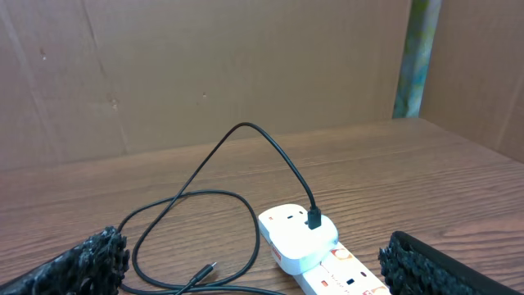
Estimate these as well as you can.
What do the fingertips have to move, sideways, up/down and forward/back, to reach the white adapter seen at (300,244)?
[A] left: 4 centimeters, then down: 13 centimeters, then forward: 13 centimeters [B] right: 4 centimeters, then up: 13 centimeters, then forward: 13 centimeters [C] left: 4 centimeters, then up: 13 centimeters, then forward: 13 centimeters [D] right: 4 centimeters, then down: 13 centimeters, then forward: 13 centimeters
D
